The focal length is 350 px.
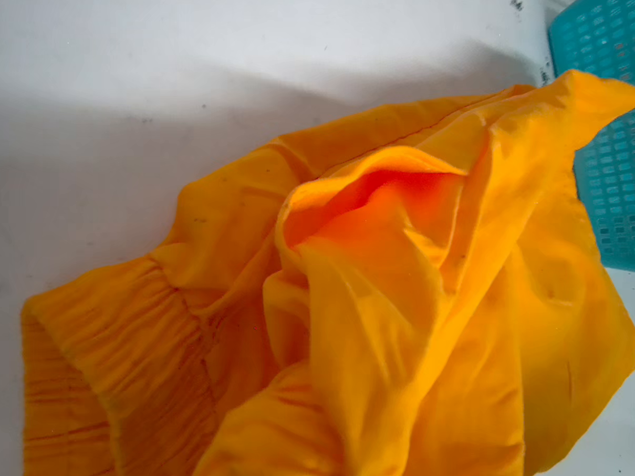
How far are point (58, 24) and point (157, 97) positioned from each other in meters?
0.043

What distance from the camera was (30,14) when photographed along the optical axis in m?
0.118

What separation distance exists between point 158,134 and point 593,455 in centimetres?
53.0

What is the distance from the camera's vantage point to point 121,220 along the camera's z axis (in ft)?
0.432

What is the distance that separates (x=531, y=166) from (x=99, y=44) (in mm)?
188

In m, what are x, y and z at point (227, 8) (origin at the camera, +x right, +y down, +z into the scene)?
(-0.047, -0.109, 0.177)

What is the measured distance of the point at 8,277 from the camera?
106 mm

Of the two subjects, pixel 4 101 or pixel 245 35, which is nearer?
pixel 4 101

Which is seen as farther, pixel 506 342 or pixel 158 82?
pixel 506 342

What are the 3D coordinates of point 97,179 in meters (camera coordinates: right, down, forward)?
(-0.087, -0.022, 0.127)

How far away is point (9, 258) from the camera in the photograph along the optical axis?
0.349ft

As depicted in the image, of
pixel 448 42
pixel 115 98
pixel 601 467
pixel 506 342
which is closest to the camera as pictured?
pixel 115 98

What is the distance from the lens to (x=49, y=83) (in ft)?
0.392

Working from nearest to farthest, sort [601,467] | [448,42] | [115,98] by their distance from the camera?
1. [115,98]
2. [448,42]
3. [601,467]

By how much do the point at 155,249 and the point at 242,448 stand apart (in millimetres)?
83

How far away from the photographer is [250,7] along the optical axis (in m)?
0.186

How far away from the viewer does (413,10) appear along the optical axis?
11.45 inches

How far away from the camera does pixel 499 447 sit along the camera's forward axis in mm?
151

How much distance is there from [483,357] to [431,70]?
218 millimetres

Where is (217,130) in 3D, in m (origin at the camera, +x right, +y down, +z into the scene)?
(-0.048, -0.048, 0.165)

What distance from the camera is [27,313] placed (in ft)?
0.354

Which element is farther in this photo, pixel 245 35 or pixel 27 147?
pixel 245 35

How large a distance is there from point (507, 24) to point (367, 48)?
24.2 centimetres
